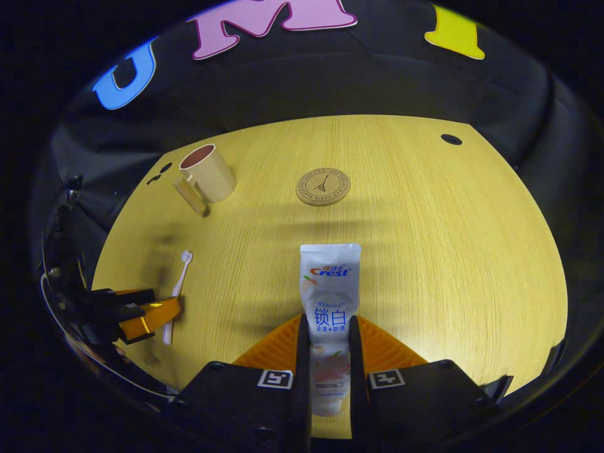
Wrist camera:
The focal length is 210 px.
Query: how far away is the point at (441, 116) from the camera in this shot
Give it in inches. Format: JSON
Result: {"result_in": 15.9}
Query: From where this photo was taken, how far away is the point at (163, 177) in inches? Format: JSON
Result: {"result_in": 19.9}
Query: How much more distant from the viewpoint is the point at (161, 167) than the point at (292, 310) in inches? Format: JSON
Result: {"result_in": 13.0}
